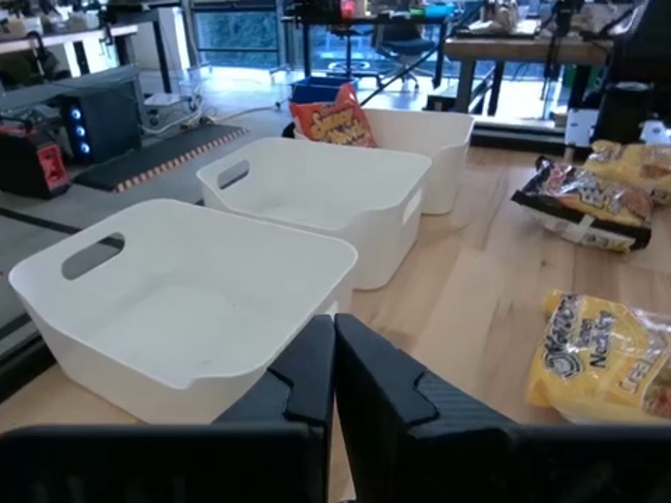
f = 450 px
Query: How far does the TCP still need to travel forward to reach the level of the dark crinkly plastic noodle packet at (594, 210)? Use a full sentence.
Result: To be level with the dark crinkly plastic noodle packet at (594, 210), the gripper must still advance 31.8 centimetres.
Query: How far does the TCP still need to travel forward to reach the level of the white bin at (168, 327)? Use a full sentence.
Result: To be level with the white bin at (168, 327), the gripper must still advance 21.1 centimetres.
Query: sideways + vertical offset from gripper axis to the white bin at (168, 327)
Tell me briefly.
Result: Move 10.4 centimetres to the left and 11.5 centimetres down.
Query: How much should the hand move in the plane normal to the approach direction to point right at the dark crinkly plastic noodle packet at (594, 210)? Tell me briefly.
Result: Shift 27.7 centimetres to the right and 4.8 centimetres down.
